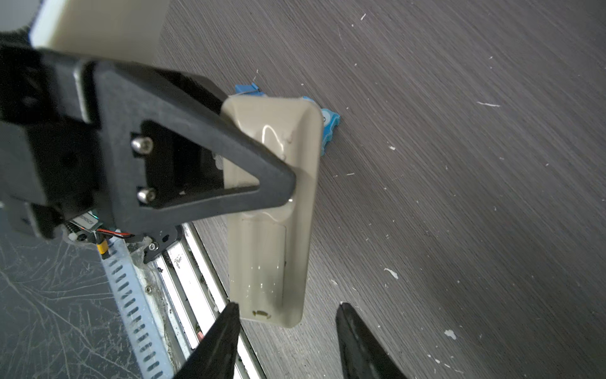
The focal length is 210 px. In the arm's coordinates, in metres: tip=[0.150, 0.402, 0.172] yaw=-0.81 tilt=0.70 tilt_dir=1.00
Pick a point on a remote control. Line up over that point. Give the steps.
Remote control: at (272, 230)
Spot straight below the gripper: (296, 297)
Error right in the image ≈ -0.009 m
Error up in the image ≈ 0.034 m
Image right, in the arm's axes = (cos(yaw), sin(yaw)) = (cos(-0.81), sin(-0.81)) = (0.689, -0.724)
Image up, in the arm's axes = (-sin(yaw), cos(yaw)) = (0.724, 0.689)
Move = error right × image right + error up × image up = -0.009 × (0.689, -0.724) + 0.034 × (0.724, 0.689) = (0.018, 0.030) m
New position = tip + move = (0.150, 0.402) + (0.018, 0.030) = (0.168, 0.432) m
Length of the move = √(0.018² + 0.030²) = 0.035 m
Lined up already (within 0.02 m)? 0.035 ≥ 0.02, so no
